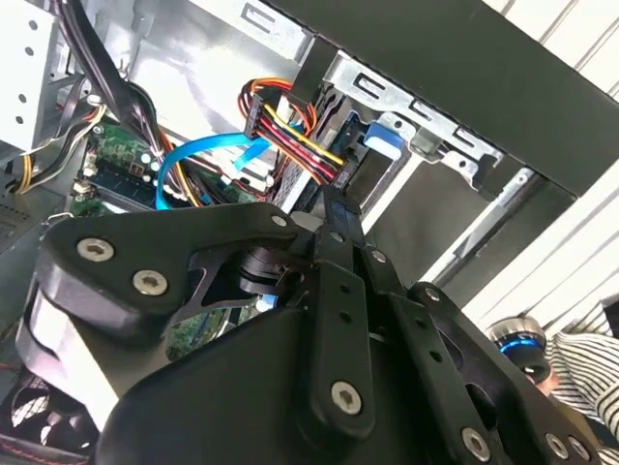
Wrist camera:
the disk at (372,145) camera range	16.5 cm
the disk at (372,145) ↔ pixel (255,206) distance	7.2 cm
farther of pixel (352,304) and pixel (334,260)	pixel (334,260)
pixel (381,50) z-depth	13.5 cm
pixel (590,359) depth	68.2 cm
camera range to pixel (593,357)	67.6 cm
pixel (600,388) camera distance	70.4 cm
